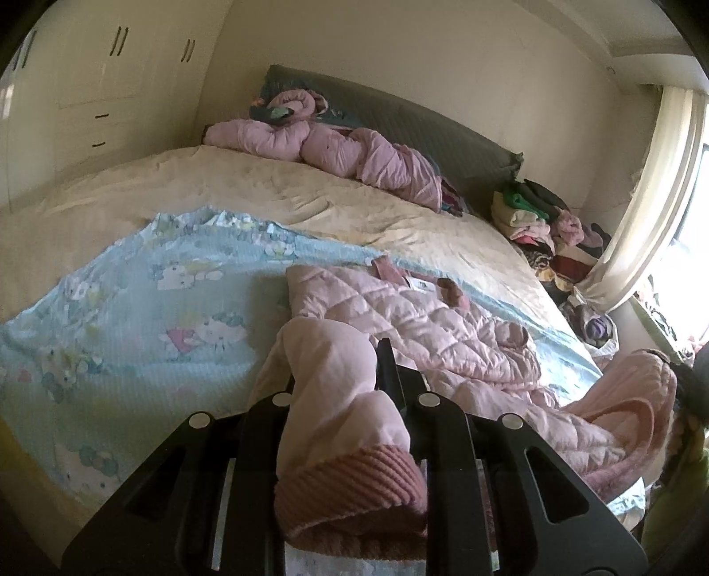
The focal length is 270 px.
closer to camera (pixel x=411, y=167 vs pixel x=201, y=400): Pixel x=201, y=400.
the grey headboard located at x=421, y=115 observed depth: 1738 millimeters.
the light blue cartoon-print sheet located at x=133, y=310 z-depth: 298 millimeters.
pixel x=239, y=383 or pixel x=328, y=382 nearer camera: Pixel x=328, y=382.
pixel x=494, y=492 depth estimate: 48 millimeters.
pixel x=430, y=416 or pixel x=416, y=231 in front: Pixel x=430, y=416.
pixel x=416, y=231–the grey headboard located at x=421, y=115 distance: 1337 millimeters.
